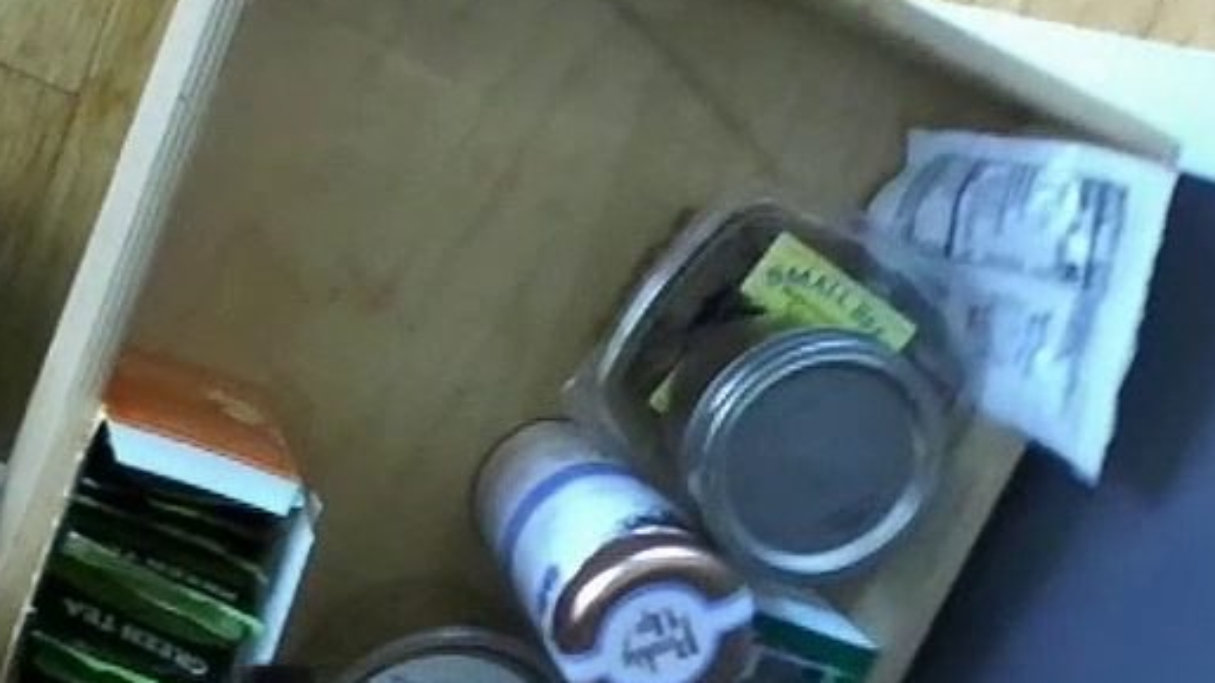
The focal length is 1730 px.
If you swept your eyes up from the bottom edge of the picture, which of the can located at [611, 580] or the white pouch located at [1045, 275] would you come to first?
the can
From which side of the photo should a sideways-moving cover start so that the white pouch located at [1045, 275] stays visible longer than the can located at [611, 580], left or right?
left
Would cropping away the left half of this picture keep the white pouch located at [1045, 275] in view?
yes
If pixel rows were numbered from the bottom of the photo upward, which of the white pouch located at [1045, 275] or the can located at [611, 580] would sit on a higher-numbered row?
the white pouch
